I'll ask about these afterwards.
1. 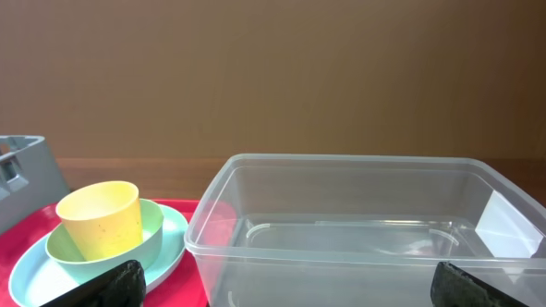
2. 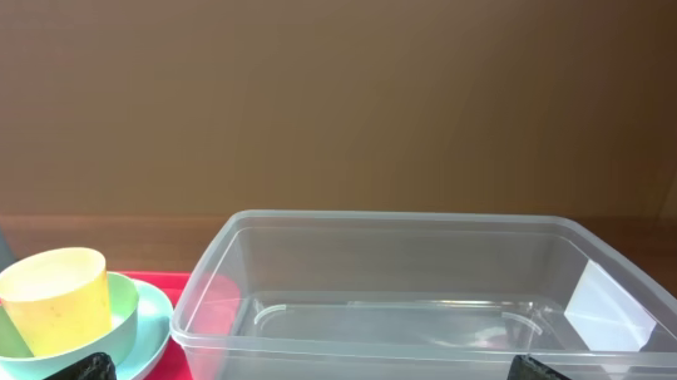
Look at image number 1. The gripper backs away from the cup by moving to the right.
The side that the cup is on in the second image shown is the left.
